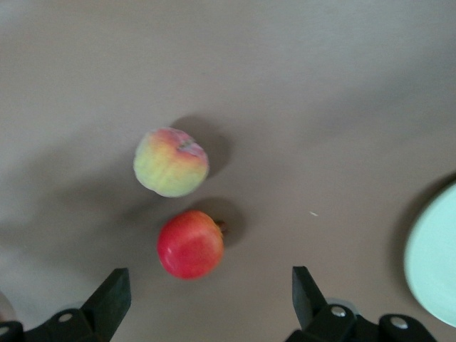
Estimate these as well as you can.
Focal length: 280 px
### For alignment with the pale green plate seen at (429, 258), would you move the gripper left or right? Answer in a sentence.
The lateral correction needed for the pale green plate seen at (429, 258) is to the right.

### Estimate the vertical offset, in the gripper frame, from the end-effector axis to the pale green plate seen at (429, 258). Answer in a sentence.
For the arm to point straight at the pale green plate seen at (429, 258), its up/down shift in the gripper's frame is 6.4 cm down.

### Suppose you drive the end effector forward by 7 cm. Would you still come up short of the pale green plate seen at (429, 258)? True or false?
True.

